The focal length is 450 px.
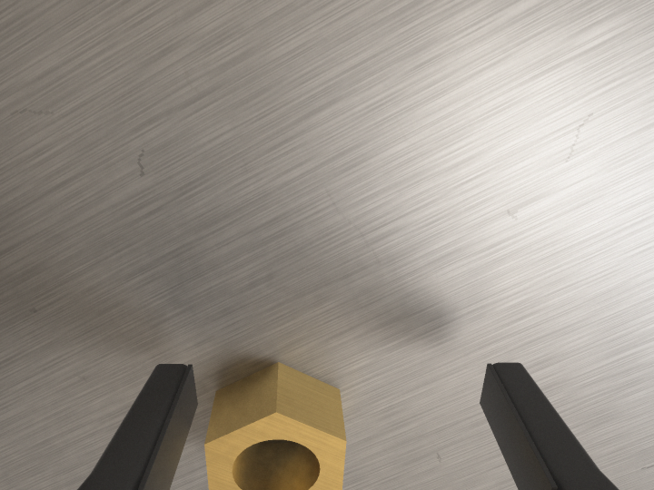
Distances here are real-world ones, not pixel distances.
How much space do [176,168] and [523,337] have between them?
3.67 inches

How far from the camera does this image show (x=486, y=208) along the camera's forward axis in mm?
100

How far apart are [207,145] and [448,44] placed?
0.165 ft

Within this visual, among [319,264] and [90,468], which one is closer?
[319,264]

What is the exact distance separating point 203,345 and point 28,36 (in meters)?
0.072

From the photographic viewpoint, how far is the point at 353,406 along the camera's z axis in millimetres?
122

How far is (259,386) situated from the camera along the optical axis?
0.357 ft

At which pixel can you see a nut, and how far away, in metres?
(273, 416), 0.099 metres

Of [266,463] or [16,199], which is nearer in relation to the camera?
[16,199]

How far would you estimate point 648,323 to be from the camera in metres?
0.116

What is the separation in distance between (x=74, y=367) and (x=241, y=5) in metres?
0.092

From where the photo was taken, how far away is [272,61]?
8.4 centimetres

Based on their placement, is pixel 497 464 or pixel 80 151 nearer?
pixel 80 151

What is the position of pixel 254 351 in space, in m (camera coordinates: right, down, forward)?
(-0.018, 0.027, 0.112)

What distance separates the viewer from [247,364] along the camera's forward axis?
0.372 feet

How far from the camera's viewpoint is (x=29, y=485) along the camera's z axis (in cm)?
12.6

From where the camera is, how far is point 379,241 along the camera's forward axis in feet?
0.332

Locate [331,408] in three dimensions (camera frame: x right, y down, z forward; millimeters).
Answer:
(1, 40, 110)
